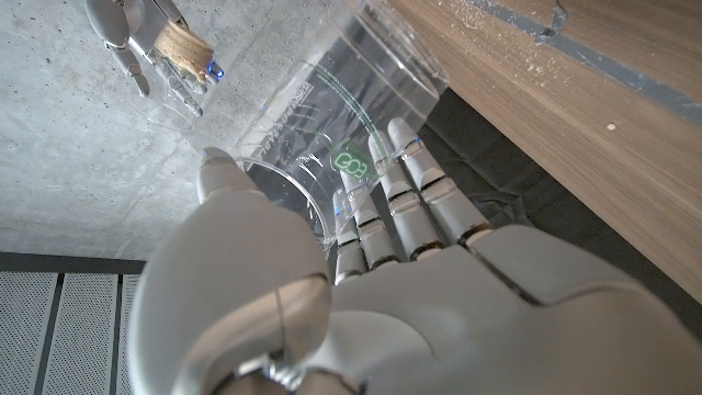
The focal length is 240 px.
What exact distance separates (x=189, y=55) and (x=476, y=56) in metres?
0.41

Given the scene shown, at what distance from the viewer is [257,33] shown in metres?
0.83

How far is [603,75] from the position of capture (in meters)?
0.20

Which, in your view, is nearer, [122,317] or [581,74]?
[581,74]

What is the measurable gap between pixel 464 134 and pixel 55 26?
41.58 inches

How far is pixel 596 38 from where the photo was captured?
18.9 centimetres

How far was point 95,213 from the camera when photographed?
3.447 feet

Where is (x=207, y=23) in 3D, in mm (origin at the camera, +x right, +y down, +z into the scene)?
(-429, -517, 760)

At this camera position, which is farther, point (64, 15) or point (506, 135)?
point (64, 15)

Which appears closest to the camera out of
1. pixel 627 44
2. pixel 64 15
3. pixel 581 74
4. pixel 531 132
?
pixel 627 44

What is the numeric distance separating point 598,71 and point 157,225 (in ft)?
5.08

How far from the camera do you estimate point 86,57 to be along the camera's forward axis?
27.56 inches

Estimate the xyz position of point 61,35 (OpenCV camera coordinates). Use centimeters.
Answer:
(-75.6, -41.3, 65.3)

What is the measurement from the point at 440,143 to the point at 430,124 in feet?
0.18

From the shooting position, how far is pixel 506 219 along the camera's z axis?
0.43 meters

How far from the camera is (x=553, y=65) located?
0.801 ft

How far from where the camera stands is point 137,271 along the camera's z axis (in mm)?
1296

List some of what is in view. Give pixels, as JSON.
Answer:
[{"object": "cup", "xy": [328, 131]}]
